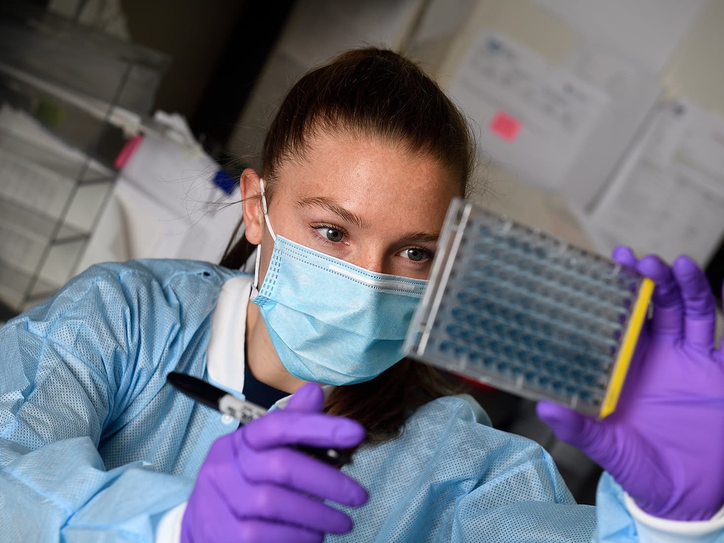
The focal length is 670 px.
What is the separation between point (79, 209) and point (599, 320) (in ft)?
6.07

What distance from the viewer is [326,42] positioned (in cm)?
245

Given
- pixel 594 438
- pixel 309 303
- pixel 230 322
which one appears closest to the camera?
pixel 594 438

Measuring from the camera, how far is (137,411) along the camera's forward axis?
113cm

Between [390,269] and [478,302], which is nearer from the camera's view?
[478,302]

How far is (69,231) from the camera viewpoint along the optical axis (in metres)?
2.17

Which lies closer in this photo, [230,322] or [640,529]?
[640,529]

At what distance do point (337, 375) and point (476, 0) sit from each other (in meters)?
2.08

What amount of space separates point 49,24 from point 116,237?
668 mm

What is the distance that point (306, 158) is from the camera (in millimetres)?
1149

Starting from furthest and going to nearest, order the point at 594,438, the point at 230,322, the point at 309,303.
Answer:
the point at 230,322, the point at 309,303, the point at 594,438

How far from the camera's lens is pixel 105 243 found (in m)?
2.12

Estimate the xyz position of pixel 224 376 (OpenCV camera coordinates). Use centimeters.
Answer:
(-25, 19, 122)

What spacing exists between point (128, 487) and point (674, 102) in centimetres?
274

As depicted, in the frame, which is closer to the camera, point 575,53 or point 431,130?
point 431,130

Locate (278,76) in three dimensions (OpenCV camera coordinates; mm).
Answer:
(-323, -748, 2565)

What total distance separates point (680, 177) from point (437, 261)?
253 cm

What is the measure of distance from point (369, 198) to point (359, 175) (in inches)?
1.8

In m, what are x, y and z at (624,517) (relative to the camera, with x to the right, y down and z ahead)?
(0.30, 0.28, 0.76)

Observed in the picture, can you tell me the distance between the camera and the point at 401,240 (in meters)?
1.06

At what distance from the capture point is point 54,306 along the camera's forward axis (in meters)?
1.12

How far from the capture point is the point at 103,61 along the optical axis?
2.04 m

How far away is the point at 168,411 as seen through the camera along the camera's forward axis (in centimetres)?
117
